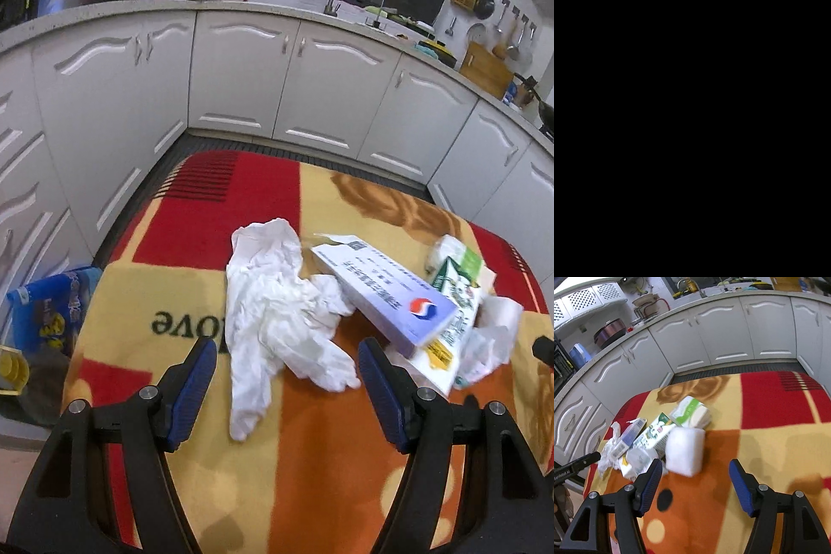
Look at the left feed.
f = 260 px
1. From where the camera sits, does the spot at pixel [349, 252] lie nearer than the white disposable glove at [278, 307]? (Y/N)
N
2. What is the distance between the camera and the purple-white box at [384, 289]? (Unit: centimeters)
15.9 cm
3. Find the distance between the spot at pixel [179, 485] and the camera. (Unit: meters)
0.109 m
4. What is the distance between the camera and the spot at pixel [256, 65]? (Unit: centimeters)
89.4 cm
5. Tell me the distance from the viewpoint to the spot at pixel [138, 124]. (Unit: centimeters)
69.7 cm
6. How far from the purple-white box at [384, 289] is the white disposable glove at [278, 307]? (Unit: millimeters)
70 mm
